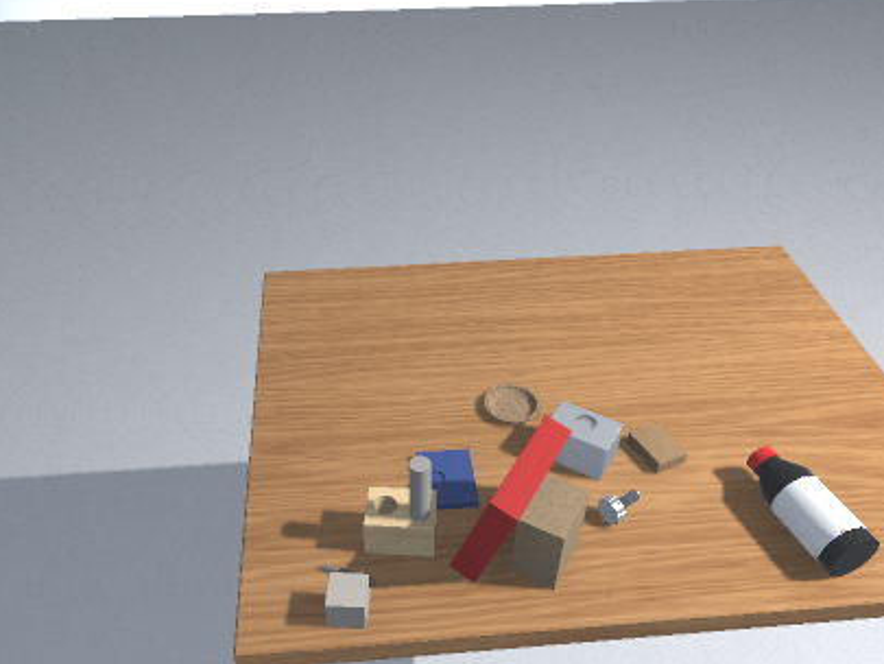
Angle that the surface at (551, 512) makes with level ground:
0 degrees
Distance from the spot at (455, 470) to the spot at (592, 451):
14 cm
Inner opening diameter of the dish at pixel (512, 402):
6 cm
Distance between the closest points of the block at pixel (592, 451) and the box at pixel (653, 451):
2 cm
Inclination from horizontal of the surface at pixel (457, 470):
0 degrees
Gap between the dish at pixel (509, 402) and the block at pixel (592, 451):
3 cm
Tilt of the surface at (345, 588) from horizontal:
0 degrees
